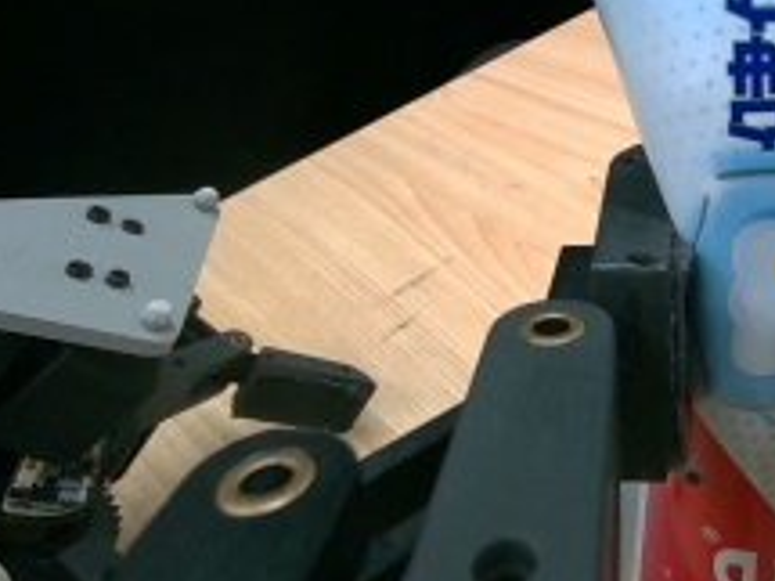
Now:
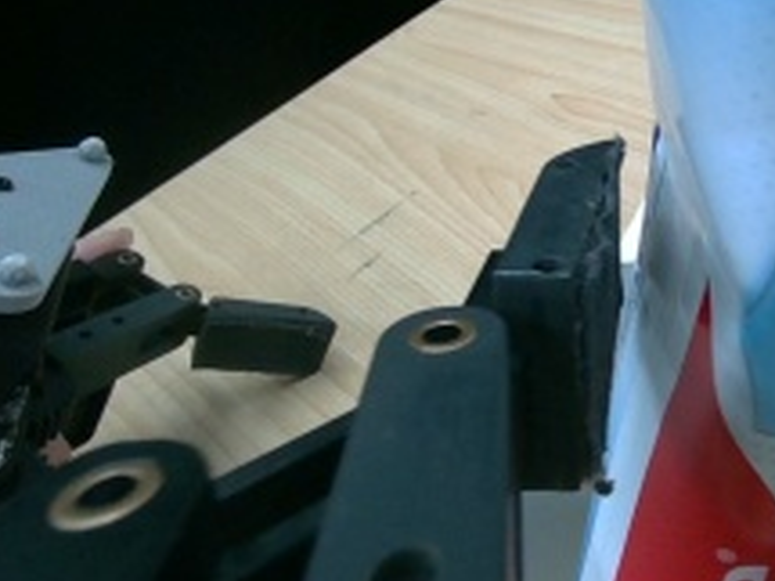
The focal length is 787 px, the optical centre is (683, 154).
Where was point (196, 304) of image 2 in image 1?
[247, 353]
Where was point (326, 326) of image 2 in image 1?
[366, 386]
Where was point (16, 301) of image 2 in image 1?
[154, 345]
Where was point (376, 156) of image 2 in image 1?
[411, 217]
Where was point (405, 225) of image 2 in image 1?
[441, 291]
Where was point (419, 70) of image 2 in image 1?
[456, 135]
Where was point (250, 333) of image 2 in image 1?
[293, 386]
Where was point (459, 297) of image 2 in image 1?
hidden
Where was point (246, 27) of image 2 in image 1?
[247, 57]
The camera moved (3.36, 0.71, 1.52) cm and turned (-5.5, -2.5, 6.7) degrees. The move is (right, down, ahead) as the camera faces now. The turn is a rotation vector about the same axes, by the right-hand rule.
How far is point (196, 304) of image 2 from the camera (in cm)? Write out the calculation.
Match in image 1: (247, 353)
Lens distortion: small
With the camera's turn undone = (247, 353) rotated by (5.5, 2.5, -6.7) degrees = (320, 316)
Shift in x = 320 − 196 = 124 px
Pixels from centre = 320 − 683 = -363 px
Depth = (focal length × move right − pixels from centre × move ahead) / shift = (787 × 3.36 − (-363) × 1.52) / 124 = (2644.32 − (-551.76)) / 124 = 3196.08 / 124 = 25.8 cm
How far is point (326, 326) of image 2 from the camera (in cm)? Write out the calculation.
Match in image 1: (366, 386)
Lens distortion: small
With the camera's turn undone = (366, 386) rotated by (5.5, 2.5, -6.7) degrees = (436, 335)
Shift in x = 436 − 326 = 110 px
Pixels from centre = 436 − 683 = -247 px
Depth = (focal length × move right − pixels from centre × move ahead) / shift = (787 × 3.36 − (-247) × 1.52) / 110 = (2644.32 − (-375.44)) / 110 = 3019.76 / 110 = 27.5 cm
